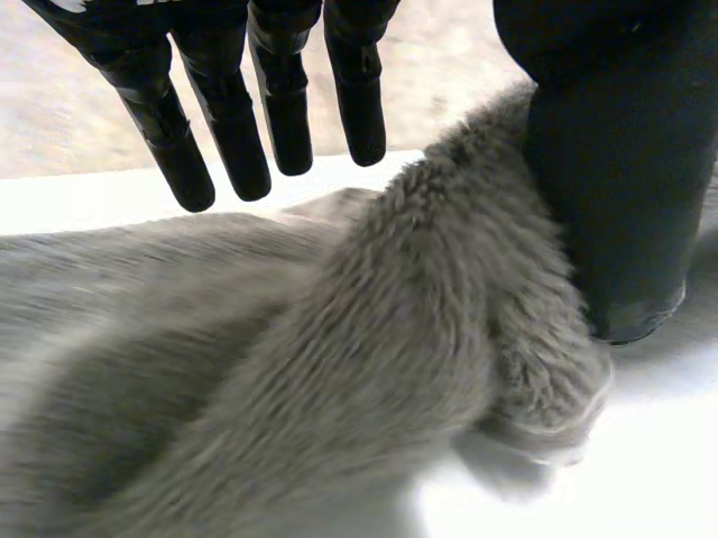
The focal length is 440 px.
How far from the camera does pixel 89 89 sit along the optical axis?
0.585 m

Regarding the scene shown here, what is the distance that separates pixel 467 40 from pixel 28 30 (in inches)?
23.68

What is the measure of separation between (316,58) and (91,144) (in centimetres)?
34.0

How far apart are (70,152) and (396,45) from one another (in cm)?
49.4

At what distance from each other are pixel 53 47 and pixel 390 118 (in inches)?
18.32

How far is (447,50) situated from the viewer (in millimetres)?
682

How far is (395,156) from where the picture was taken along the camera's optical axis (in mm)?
693

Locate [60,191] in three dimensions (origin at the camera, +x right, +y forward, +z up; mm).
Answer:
(-388, 565, 106)

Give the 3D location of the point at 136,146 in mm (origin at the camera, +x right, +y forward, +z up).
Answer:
(-318, 622, 180)

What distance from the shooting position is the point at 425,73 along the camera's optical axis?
27.02 inches

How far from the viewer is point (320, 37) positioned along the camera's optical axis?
632 mm

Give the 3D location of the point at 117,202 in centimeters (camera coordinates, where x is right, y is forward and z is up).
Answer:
(-29.9, 53.9, 8.7)

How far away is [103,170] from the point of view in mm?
623

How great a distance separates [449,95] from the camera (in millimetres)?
708

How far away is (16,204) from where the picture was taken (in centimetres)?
52.8

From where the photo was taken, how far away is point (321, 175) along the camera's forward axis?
1.999ft

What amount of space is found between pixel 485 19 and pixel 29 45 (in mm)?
634
